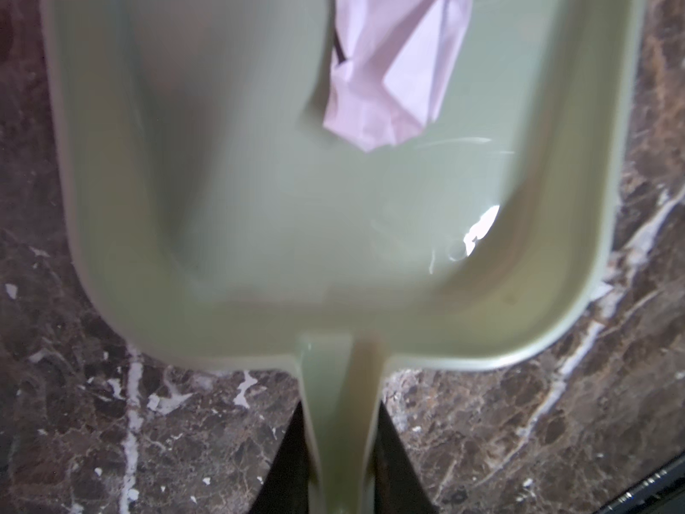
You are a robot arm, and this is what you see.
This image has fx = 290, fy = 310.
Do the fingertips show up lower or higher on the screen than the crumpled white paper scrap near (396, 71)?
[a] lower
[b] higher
[a] lower
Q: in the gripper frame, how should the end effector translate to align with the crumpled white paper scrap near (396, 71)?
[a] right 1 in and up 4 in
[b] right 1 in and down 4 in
[a] right 1 in and up 4 in
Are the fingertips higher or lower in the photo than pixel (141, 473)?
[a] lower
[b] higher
[b] higher
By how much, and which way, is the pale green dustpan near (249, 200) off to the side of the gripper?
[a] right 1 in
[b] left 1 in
[b] left 1 in
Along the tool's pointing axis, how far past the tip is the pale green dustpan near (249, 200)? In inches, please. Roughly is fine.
1 in
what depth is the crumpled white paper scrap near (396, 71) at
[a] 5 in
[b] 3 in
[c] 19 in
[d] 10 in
[b] 3 in
